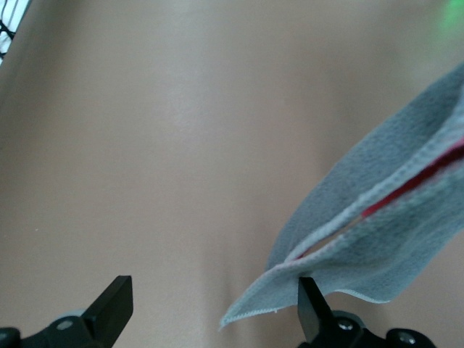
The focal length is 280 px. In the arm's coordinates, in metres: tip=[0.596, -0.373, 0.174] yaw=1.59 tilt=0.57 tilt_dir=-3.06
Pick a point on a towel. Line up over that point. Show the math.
Towel: at (370, 228)
Spot straight below the gripper: (233, 302)
Gap right in the image ≈ 0.077 m
Gap up in the image ≈ 0.018 m
Image right, in the arm's axes = (cos(yaw), sin(yaw)) = (cos(1.59), sin(1.59)) = (-0.019, 1.000)
Image up, in the arm's axes = (-sin(yaw), cos(yaw)) = (-1.000, -0.019)
Move = gap right × image right + gap up × image up = 0.077 × (-0.019, 1.000) + 0.018 × (-1.000, -0.019) = (-0.019, 0.077) m
New position = tip + move = (0.596, -0.373) + (-0.019, 0.077) = (0.577, -0.296) m
Distance to move = √((-0.019)² + 0.077²) = 0.079 m
Lined up before the move (within 0.02 m)? 0.079 ≥ 0.02, so no
